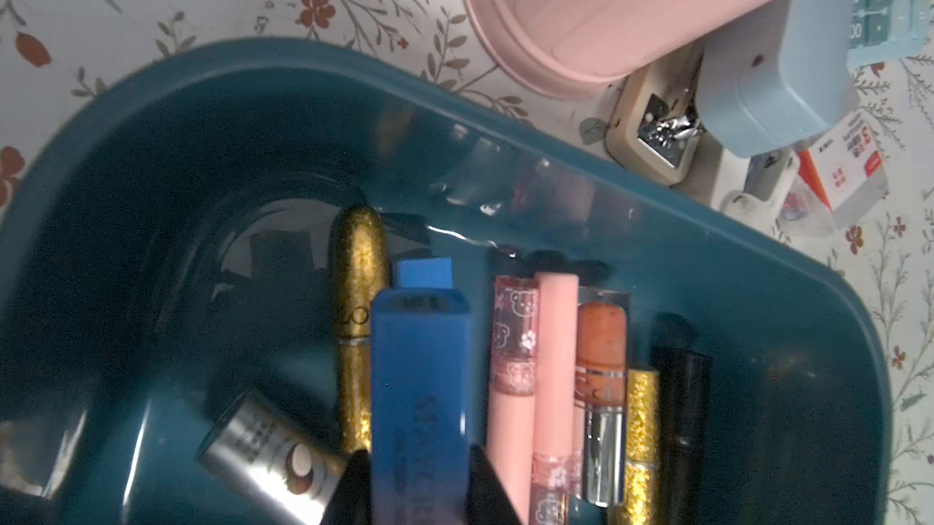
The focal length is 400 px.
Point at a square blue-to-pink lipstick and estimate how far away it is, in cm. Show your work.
Pixel: (419, 363)
Edges: (372, 427), (463, 427)
Apparent size = 463 − 372 = 91 px
Real size ≈ 1.7 cm
Depth = focal length × real size ÷ apparent size = 400 × 1.7 ÷ 91 = 7.5 cm
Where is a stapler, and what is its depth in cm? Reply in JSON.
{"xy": [759, 87], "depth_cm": 13.0}
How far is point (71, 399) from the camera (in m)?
0.089
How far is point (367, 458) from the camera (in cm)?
9.0
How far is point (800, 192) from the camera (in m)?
0.200
